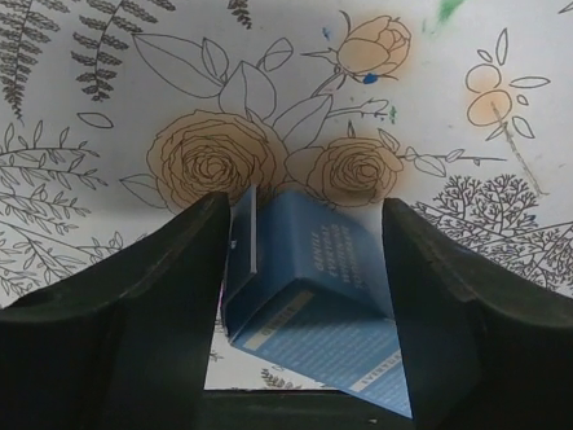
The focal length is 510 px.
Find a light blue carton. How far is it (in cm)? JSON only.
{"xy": [305, 306], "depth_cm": 12.6}
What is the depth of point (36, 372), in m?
0.051
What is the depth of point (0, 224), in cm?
15.6
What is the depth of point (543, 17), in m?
0.129
